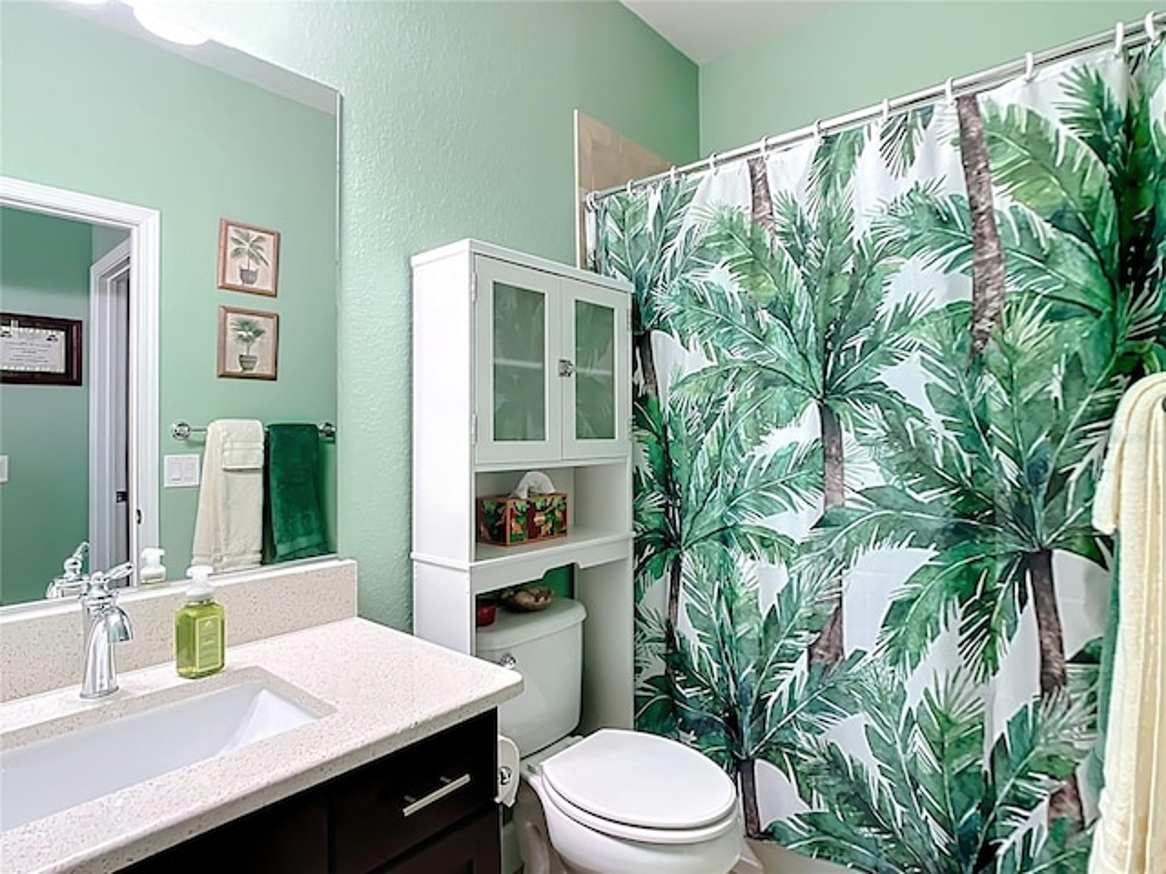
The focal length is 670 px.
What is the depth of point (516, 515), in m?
1.680
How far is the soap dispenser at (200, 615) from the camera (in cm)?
108.6
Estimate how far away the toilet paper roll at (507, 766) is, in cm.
136.2
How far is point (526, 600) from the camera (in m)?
1.752
